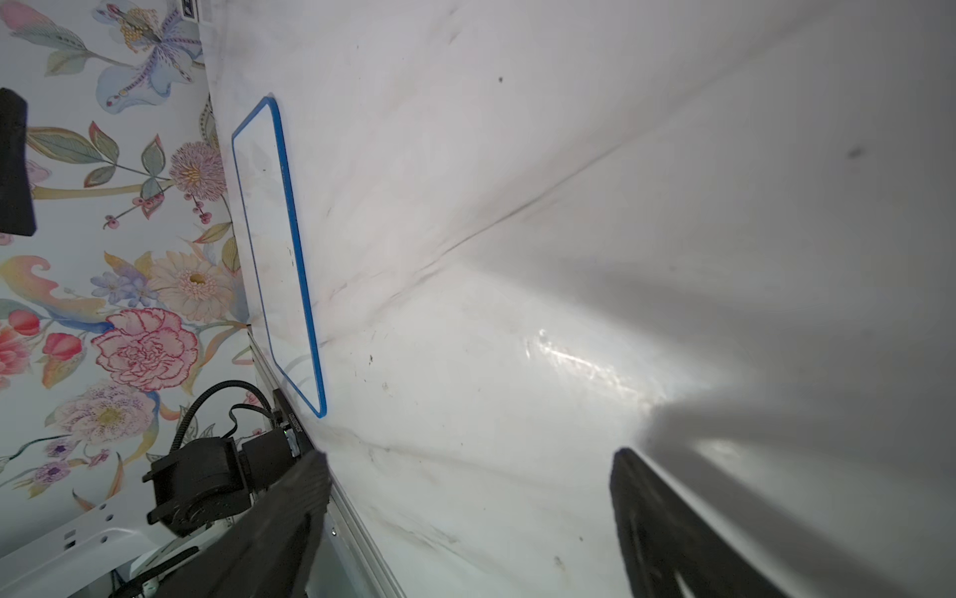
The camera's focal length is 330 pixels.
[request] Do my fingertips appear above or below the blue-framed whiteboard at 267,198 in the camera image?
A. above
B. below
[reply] B
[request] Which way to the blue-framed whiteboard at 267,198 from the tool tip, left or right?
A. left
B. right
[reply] A
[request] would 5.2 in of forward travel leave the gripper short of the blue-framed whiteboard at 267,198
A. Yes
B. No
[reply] A
